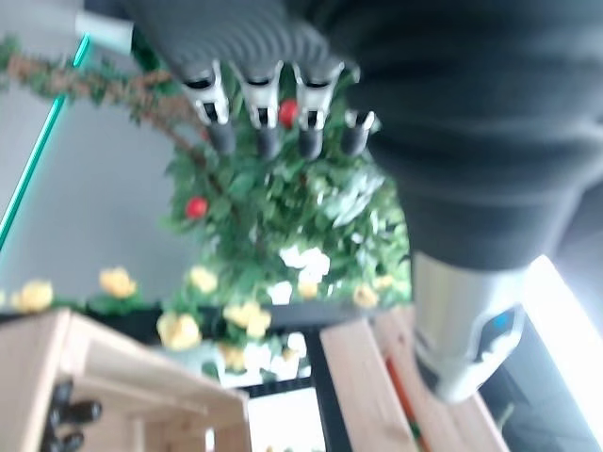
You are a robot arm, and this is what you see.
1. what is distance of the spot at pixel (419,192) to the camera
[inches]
2.7 inches, roughly.
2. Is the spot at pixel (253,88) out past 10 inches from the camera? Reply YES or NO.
NO
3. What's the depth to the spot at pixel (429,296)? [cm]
Roughly 9.0 centimeters.
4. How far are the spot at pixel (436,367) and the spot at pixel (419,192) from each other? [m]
Roughly 0.070 meters in a straight line.
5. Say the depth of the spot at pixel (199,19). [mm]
70 millimeters from the camera.
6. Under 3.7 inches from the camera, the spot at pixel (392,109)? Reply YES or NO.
YES
